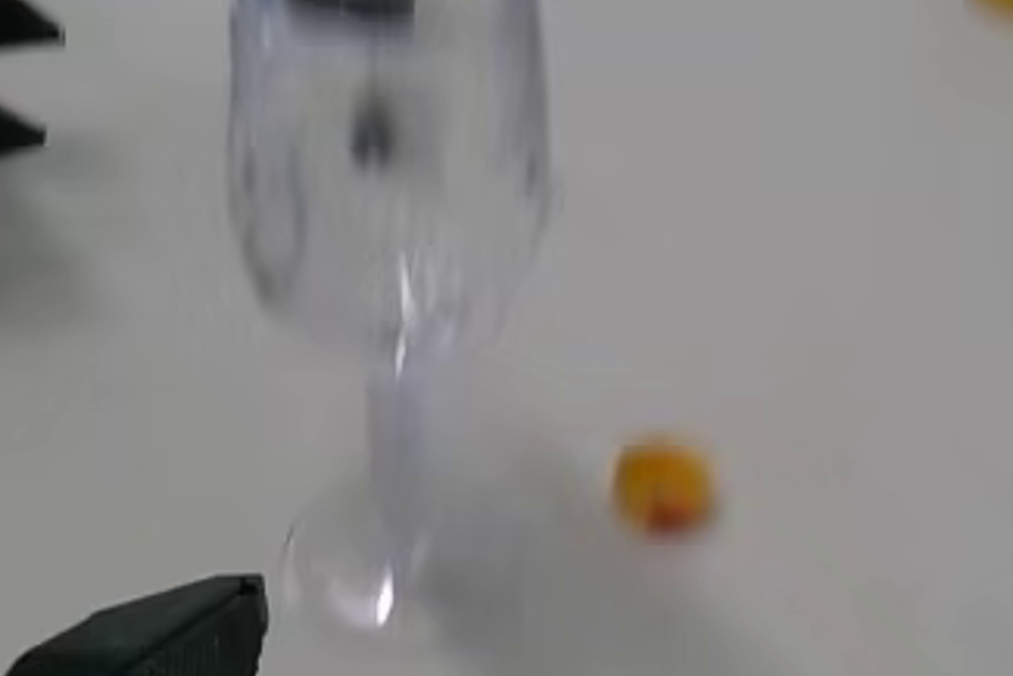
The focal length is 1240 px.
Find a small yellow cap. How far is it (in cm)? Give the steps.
Position in the image: (656, 484)
Edge pixels: (612, 487), (715, 487)
Size in the image = 715 − 612 = 103 px
Real size ≈ 3.1 cm
Depth = focal length × real size ÷ size in the image = 1240 × 3.1 ÷ 103 = 37.3 cm
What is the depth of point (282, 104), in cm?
24.0
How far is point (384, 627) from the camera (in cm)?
34.5
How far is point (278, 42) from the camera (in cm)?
23.6
